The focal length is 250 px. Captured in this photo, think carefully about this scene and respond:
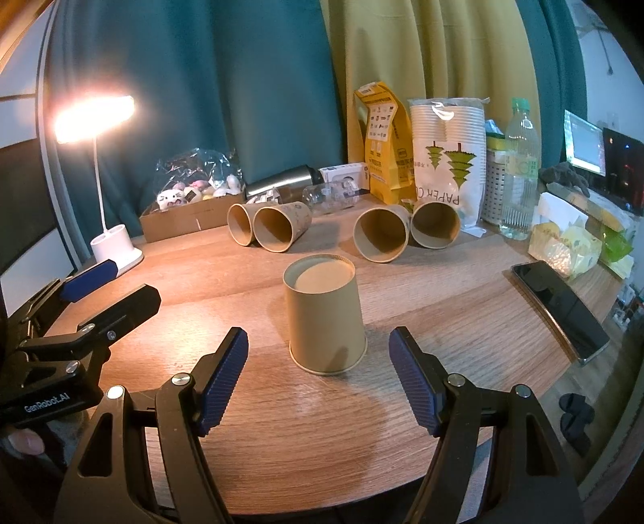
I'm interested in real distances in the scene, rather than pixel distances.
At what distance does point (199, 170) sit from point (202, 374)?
1.798 feet

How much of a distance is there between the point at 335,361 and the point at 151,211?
0.517 meters

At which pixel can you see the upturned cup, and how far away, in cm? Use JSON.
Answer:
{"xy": [324, 317], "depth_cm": 16.6}

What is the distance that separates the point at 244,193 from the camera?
50.4 centimetres

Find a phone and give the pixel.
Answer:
(564, 308)

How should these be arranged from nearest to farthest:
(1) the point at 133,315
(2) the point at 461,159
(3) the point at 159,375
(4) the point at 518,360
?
(1) the point at 133,315, (4) the point at 518,360, (3) the point at 159,375, (2) the point at 461,159

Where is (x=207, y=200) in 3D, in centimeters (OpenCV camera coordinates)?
(-23.6, -13.6, 47.7)

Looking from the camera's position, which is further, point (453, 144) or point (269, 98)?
point (269, 98)

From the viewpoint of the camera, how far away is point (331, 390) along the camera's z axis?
0.572 feet

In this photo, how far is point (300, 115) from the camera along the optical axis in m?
0.491

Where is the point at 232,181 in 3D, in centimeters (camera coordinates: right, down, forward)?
(-20.2, -19.5, 53.0)

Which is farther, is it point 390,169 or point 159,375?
point 390,169

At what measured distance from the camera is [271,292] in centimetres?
29.2

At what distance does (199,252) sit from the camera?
41.0 centimetres

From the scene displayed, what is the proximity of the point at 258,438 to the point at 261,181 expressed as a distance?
516 mm

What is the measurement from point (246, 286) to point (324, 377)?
0.553 ft

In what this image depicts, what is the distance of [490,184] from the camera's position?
1.129 feet

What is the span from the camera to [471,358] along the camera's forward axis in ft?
0.573

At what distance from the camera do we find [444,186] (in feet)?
1.199
